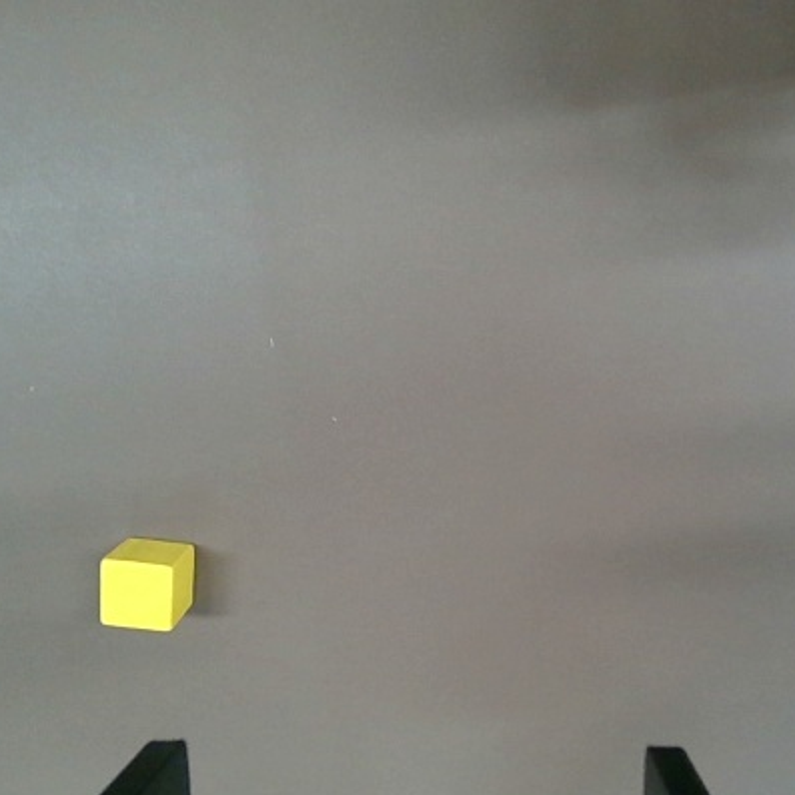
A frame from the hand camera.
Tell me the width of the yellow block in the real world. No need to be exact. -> Approximately 61 mm
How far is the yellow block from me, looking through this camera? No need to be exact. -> Approximately 525 mm
